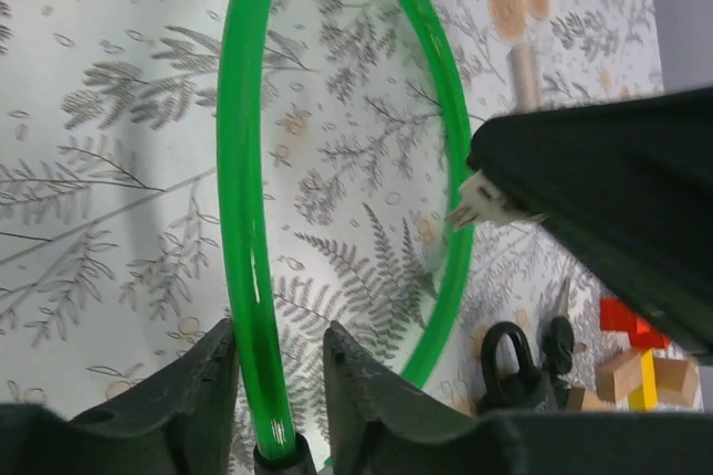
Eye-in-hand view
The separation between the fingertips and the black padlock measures 0.192m.
